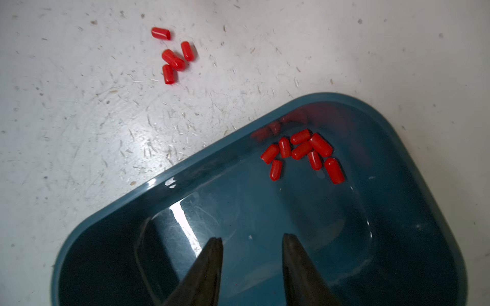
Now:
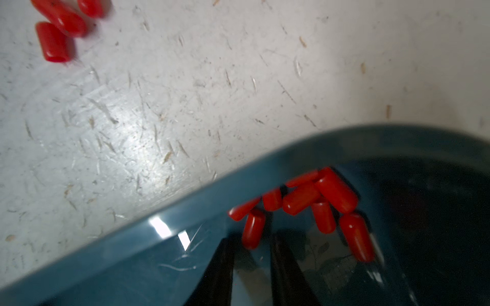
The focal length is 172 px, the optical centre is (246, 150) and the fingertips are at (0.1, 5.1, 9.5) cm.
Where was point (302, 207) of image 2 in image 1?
[302, 155]
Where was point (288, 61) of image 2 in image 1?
[291, 79]
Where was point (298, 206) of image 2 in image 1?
[300, 154]
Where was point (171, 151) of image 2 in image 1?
[228, 129]
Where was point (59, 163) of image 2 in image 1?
[164, 138]
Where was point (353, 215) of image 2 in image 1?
[330, 158]
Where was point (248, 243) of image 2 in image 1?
[272, 177]
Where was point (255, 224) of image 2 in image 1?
[276, 165]
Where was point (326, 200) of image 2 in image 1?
[314, 150]
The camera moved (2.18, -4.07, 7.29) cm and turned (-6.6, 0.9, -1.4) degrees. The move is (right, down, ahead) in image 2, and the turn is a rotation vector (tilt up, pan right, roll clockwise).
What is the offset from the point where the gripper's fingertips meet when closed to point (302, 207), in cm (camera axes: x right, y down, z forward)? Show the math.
Same point in image 1: (302, 155)
Lens distortion: small
With the camera's turn undone = (302, 155) rotated by (6.6, -0.9, 1.4) degrees = (299, 137)
Parallax in y = 137 − 207 = -70 px
Pixels from centre = 137 − 150 = -13 px
Depth = (focal length × move down − pixels from centre × move ahead) ÷ parallax = (172 × (-4.07) − (-13) × 7.29) ÷ (-70) = (-700.04 − (-94.77)) ÷ (-70) = -605.27 ÷ (-70) = 8.6 cm
Right of the camera ≈ 2.8 cm
Down from the camera ≈ 2.7 cm
Offset = (right, down, depth) − fingertips = (2.8, 2.7, 8.6) − (0.1, 5.1, 9.5) = (2.7, -2.4, -0.9) cm
Would the fingertips close on that exact spot? no
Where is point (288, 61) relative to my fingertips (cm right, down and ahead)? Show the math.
Same point in image 1: (291, 79)
Lens distortion: small
With the camera's turn undone = (291, 79) rotated by (6.6, -0.9, 1.4) degrees = (293, 56)
Parallax in x = 293 − 288 = 5 px, too small to triangulate
Depth by eye ≈ 9.4 cm
Right of the camera ≈ 2.3 cm
Down from the camera ≈ -4.6 cm
Offset = (right, down, depth) − fingertips = (2.3, -4.6, 9.4) − (0.1, 5.1, 9.5) = (2.2, -9.7, -0.1) cm
Would the fingertips close on that exact spot? no
